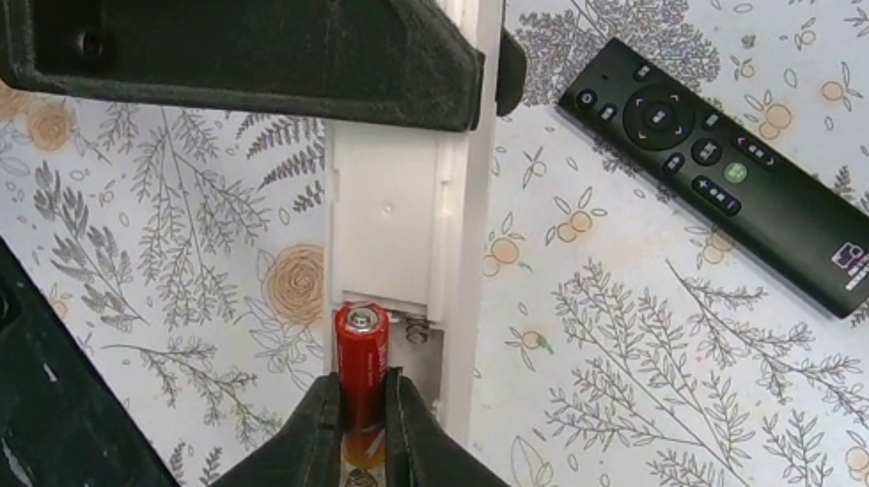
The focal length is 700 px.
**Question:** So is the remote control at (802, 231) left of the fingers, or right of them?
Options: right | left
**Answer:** right

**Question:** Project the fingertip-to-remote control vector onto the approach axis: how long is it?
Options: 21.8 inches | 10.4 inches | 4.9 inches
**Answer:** 4.9 inches

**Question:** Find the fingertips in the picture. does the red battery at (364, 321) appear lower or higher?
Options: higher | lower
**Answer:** higher

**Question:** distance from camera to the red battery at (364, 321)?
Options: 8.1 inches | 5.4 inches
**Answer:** 5.4 inches

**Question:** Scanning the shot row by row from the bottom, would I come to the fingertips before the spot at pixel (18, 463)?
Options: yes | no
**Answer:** no

